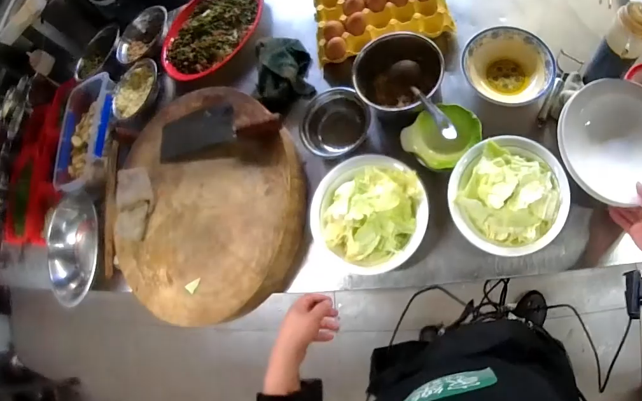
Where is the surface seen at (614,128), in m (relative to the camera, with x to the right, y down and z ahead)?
(0.503, -0.138, 0.537)

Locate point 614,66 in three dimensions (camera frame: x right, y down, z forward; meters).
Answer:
(0.488, -0.251, 0.511)

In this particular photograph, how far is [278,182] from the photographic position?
2.275 ft

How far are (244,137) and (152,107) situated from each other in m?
0.45

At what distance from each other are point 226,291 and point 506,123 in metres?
0.61

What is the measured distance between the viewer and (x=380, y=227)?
2.006 feet

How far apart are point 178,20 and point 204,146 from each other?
0.53m

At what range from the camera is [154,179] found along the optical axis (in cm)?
82.0

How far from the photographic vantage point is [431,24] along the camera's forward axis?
72.0 centimetres

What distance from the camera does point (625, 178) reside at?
0.50 meters

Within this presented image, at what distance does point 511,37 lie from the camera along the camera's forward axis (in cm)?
65.1

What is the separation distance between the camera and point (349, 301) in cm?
153.6

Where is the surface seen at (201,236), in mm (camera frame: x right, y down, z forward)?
(-237, 65, 734)

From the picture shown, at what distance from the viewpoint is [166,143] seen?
81.7 centimetres

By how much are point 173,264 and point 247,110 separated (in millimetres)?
331

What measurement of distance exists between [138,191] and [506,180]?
728mm

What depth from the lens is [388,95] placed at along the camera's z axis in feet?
2.23
